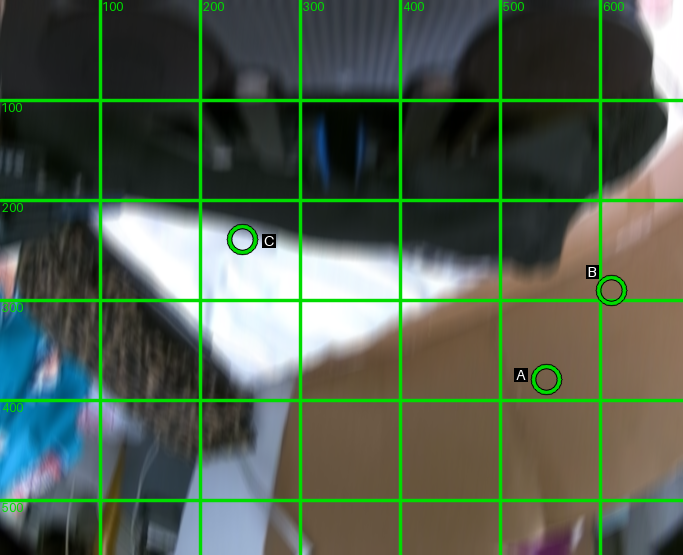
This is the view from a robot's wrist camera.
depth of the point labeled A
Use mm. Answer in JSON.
{"answer_mm": 230}

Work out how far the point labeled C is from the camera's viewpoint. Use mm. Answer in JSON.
{"answer_mm": 237}

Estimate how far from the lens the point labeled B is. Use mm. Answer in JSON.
{"answer_mm": 242}

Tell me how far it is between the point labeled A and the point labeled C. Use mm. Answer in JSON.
{"answer_mm": 295}

